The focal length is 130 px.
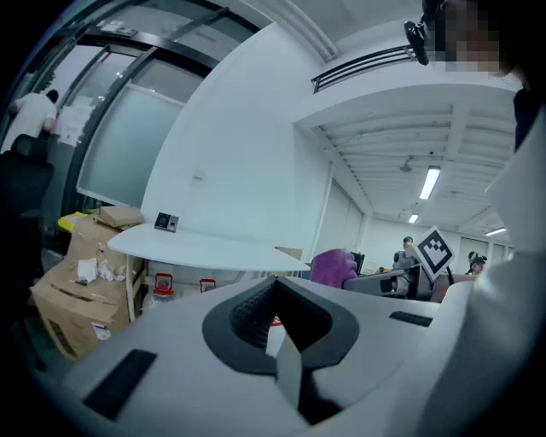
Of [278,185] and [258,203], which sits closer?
[258,203]

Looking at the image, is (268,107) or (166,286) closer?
(166,286)

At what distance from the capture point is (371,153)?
2.03 m

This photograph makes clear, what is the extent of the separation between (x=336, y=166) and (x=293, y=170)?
4.650 feet

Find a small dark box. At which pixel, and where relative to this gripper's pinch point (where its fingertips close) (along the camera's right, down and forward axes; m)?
(166,223), offset (-0.802, -0.007, 0.680)

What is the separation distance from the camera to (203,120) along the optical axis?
942 millimetres

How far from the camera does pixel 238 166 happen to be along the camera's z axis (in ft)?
4.09

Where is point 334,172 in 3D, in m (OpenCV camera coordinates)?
(1.409, -1.028, 2.749)

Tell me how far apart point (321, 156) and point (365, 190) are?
248.7 cm

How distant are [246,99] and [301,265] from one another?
5.963ft

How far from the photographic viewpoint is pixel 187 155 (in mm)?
927

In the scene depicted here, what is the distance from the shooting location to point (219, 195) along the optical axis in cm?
117.2

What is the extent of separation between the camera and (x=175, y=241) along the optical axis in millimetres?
667

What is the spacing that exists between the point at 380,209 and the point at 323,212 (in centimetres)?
416.8

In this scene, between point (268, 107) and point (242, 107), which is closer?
point (242, 107)

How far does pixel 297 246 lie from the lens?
203.9 cm

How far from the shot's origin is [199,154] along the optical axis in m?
0.99

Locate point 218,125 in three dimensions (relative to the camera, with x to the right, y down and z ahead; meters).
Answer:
(-0.540, -0.898, 1.043)
